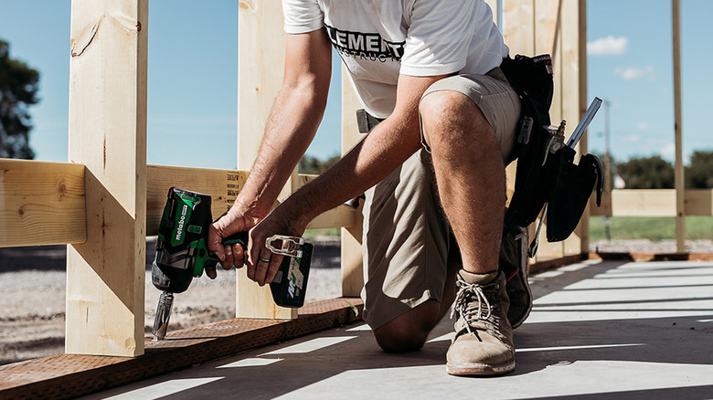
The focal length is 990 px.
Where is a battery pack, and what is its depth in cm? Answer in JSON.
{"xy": [292, 278], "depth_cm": 174.8}
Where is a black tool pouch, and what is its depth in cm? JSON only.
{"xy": [545, 155], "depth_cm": 188.8}
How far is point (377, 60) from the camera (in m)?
1.918
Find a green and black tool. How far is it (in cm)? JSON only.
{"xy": [196, 255], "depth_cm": 169.3}
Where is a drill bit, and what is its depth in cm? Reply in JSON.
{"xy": [163, 315], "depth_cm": 178.4}
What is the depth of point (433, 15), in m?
1.767
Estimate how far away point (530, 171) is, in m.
1.905
